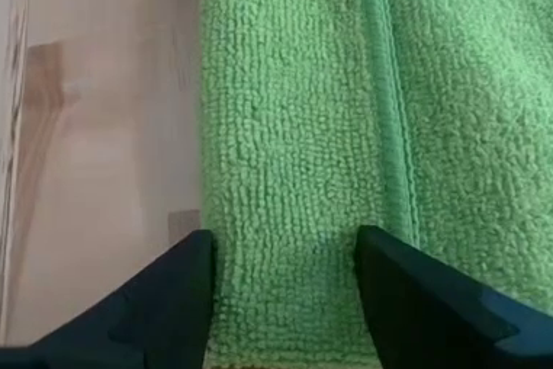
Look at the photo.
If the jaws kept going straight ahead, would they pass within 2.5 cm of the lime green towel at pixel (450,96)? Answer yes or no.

No.

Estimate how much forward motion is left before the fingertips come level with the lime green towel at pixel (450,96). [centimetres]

2.1 cm.

